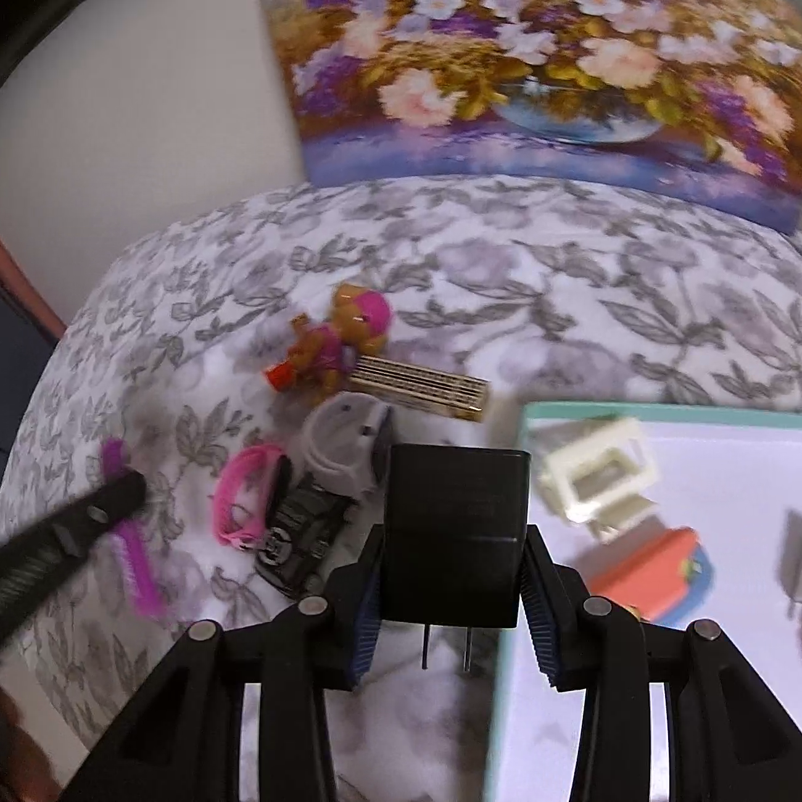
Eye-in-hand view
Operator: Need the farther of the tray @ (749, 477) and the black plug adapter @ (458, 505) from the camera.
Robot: The tray is further away.
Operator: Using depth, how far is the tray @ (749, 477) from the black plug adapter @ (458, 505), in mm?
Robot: That's roughly 185 millimeters.
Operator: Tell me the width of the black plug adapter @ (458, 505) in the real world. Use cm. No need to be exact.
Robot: Approximately 4 centimeters.
